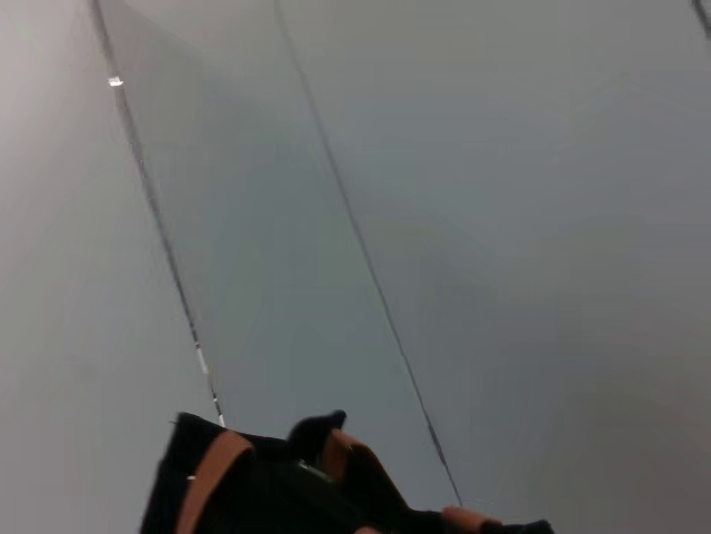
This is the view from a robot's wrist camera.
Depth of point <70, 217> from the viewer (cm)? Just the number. 92.5
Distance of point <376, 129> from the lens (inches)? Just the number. 26.9
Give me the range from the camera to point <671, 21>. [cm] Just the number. 47.2
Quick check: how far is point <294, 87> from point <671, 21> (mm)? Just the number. 414
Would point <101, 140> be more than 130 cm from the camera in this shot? Nope.
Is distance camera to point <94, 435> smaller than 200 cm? Yep.
